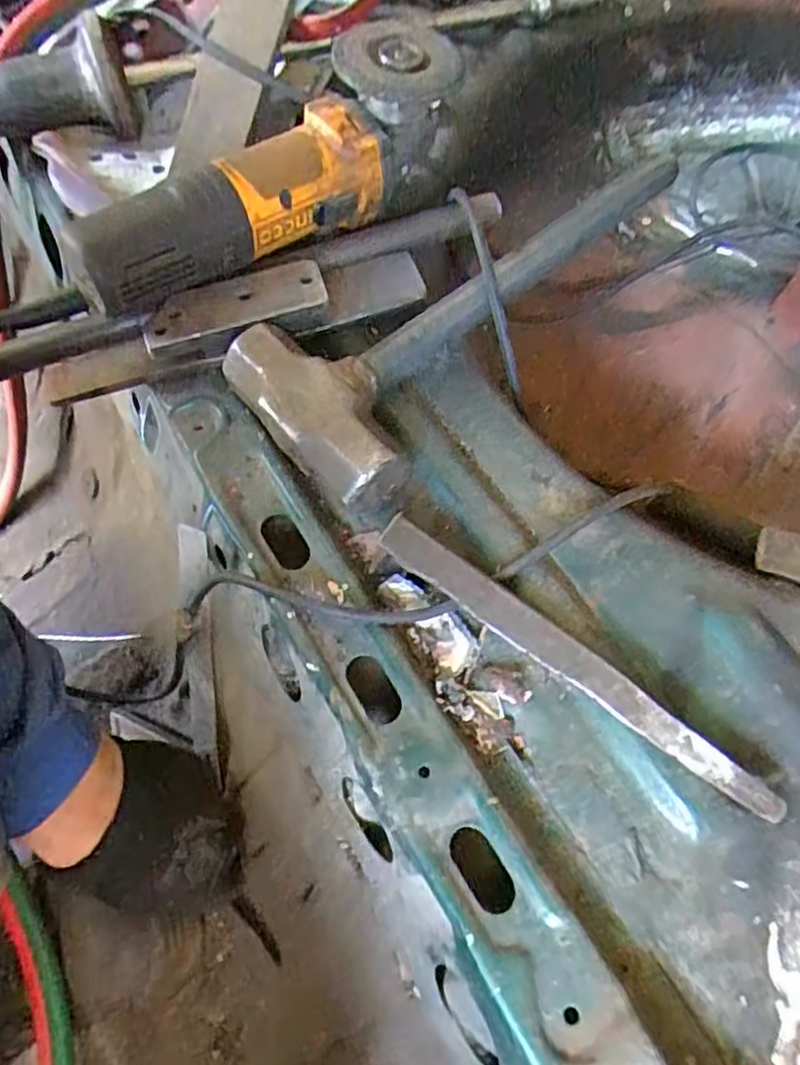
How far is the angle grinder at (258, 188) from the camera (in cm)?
43.3
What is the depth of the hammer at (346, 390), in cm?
44.7
